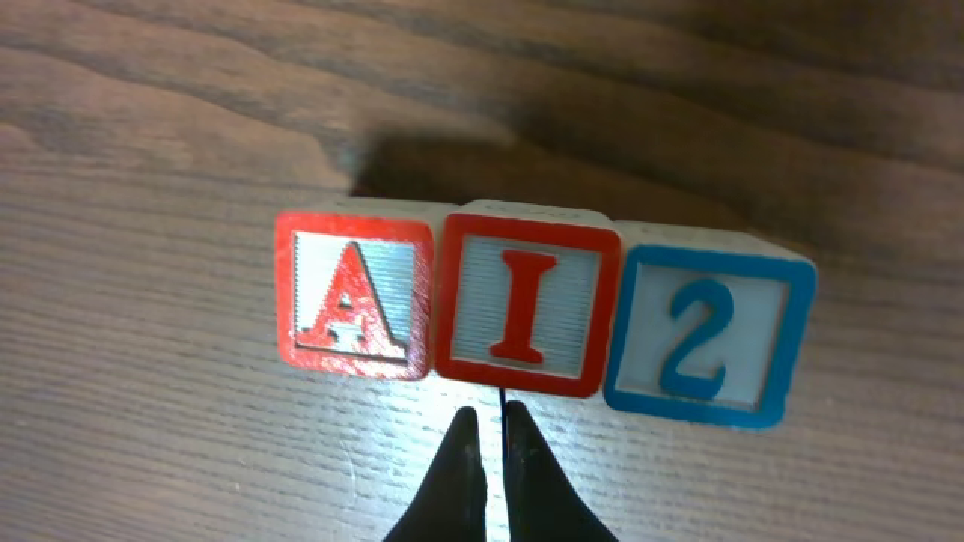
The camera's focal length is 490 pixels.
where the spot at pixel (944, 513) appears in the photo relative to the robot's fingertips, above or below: below
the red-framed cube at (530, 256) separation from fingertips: 41 mm
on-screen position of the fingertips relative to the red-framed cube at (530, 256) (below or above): below
